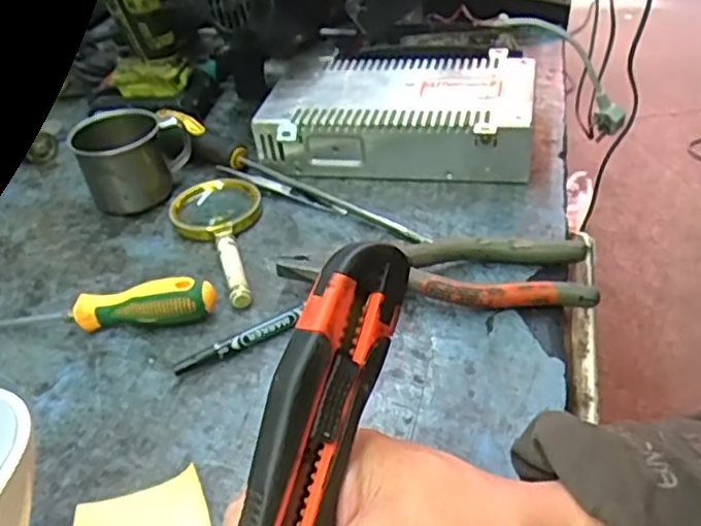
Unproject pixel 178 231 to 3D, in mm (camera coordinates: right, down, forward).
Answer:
(-129, -24, 524)

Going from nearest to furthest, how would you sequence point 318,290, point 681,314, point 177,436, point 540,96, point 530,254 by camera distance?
point 318,290, point 177,436, point 530,254, point 540,96, point 681,314

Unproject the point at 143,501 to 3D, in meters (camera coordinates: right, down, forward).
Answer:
(-0.098, 0.113, 0.331)

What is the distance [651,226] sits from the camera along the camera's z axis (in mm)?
1736

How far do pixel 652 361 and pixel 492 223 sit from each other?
1.073m

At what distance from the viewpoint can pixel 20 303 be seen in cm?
48.1

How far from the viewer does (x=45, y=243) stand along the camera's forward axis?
533mm

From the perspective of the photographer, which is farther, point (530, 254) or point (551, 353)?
point (530, 254)

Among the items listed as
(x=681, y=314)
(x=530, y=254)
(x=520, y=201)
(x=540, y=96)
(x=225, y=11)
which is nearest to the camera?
(x=530, y=254)

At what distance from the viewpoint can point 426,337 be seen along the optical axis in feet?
1.368

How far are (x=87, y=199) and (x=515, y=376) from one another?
0.377m

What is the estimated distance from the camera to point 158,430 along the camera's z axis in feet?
1.252

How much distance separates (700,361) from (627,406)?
0.742 feet

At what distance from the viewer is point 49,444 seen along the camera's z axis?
382 millimetres

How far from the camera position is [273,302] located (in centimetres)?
45.6

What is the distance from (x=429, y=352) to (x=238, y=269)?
0.142 m

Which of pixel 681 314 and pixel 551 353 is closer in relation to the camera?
pixel 551 353

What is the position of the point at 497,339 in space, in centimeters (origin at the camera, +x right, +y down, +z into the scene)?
(8.6, 4.5, 41.0)

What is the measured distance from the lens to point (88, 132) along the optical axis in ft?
1.785

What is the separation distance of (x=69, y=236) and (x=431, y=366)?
308 millimetres

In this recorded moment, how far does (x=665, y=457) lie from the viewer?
26.4cm

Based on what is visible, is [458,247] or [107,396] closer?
[107,396]

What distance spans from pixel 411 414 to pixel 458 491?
128 mm
